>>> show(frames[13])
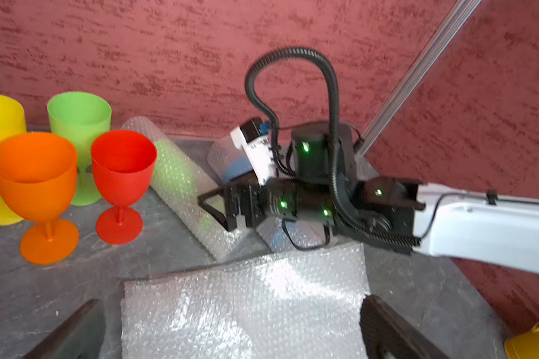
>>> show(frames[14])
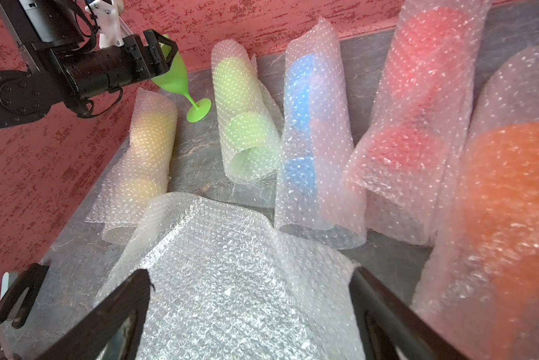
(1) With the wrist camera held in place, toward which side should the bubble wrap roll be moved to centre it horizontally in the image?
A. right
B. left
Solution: B. left
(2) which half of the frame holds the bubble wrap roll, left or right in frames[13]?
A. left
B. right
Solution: A. left
